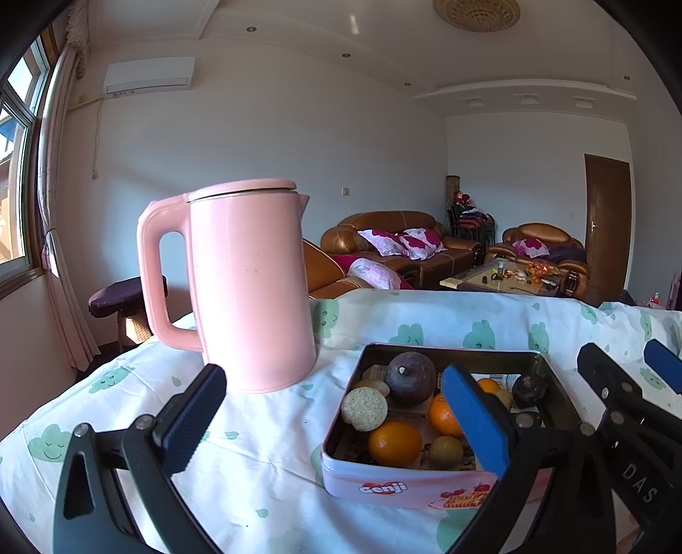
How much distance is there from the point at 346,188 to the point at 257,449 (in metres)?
2.927

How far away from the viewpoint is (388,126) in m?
2.994

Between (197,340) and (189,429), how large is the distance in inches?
8.52

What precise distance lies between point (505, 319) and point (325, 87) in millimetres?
3119

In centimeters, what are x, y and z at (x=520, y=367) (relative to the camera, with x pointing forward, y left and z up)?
(22.4, -20.5, -8.4)

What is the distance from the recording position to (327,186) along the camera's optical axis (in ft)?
8.640

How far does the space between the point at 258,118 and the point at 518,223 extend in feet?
13.098

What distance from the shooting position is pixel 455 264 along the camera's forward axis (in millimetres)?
2684

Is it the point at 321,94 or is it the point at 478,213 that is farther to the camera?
the point at 478,213

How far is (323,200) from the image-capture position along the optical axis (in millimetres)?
2634

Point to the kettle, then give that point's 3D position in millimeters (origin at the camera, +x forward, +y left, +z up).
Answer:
(251, 285), at (231, 76, 5)

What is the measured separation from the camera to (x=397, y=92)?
2.960 meters

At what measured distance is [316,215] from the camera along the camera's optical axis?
8.602ft

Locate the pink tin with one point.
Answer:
[384,485]

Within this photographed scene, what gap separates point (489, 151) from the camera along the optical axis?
3.389 meters

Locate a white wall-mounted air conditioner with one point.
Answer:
[148,79]

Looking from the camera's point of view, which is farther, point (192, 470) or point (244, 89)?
point (244, 89)

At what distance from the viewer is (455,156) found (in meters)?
3.898

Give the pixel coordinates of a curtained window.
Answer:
(16, 169)

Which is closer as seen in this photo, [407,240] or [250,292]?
[250,292]

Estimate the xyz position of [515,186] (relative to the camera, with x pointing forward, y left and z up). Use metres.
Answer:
(3.234, -2.963, 1.718)
